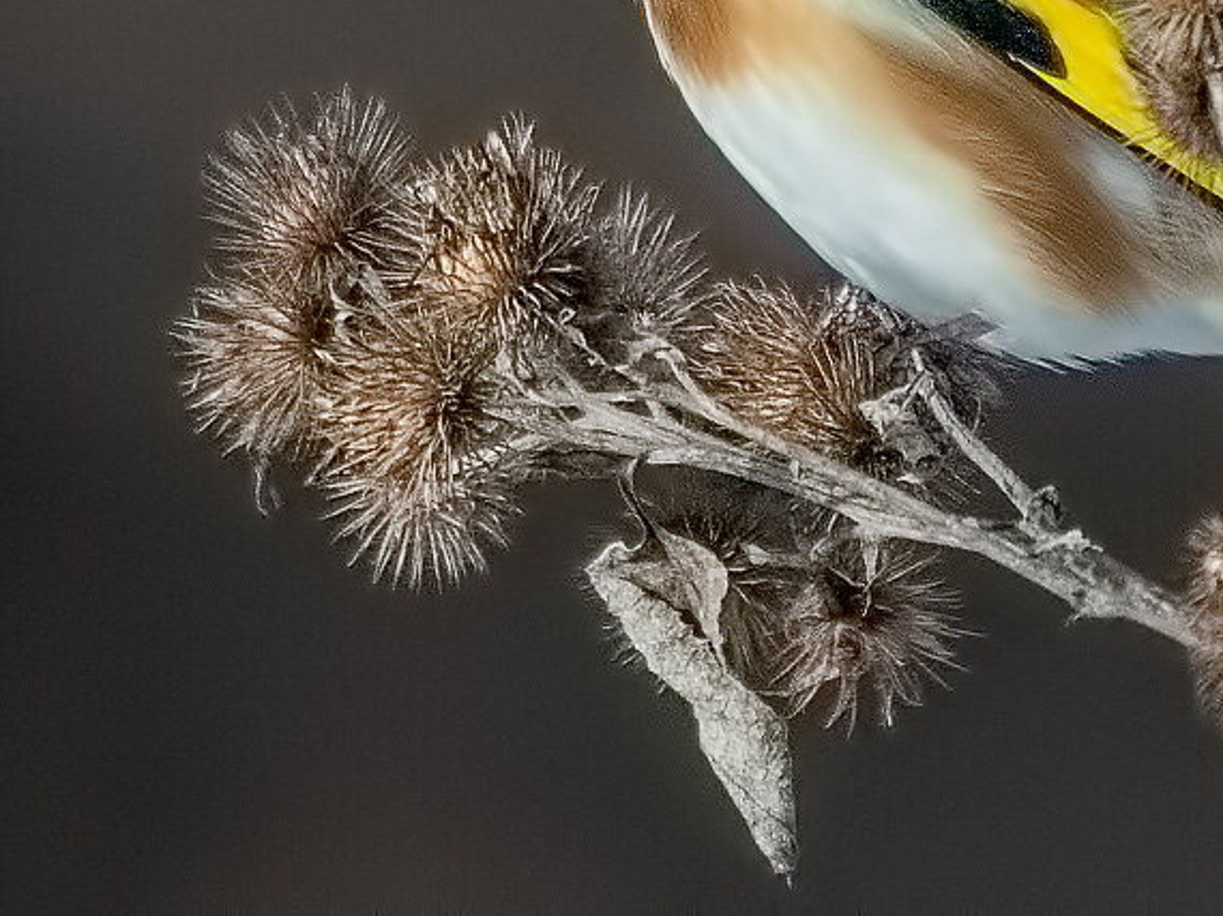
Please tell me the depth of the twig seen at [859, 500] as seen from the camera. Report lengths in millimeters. Around 306 mm.
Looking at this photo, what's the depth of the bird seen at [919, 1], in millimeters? Around 348 mm.
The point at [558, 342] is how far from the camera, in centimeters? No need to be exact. Around 32 cm.
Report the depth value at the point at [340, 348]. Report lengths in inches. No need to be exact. Around 13 in.
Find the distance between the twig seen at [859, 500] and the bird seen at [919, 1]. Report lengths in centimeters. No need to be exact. Around 6 cm.
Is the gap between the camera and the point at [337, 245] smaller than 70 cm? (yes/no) Yes.
